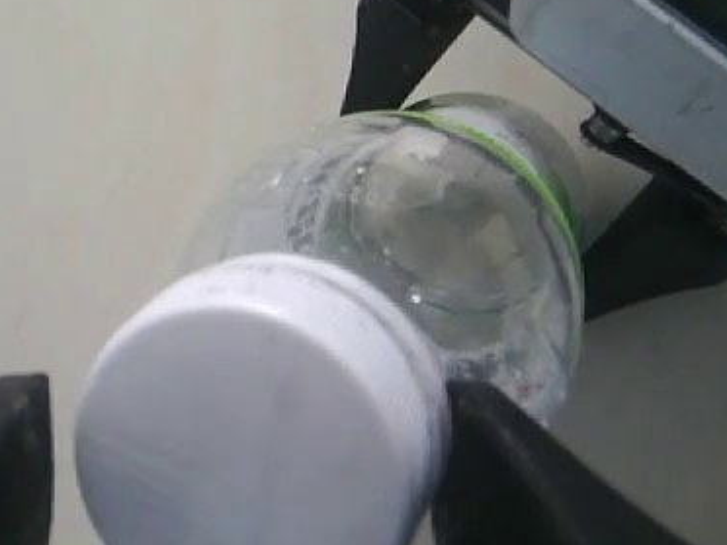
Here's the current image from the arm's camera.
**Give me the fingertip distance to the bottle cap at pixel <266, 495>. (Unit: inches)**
0.7 in.

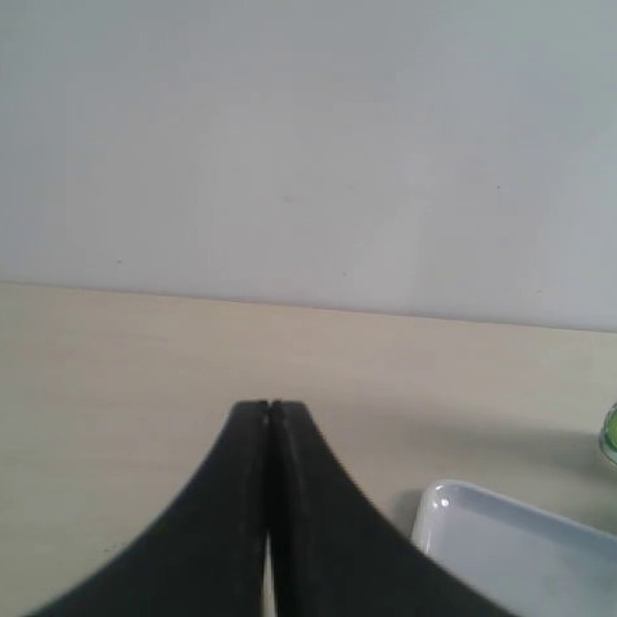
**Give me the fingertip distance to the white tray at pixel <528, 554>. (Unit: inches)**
14.2 in.

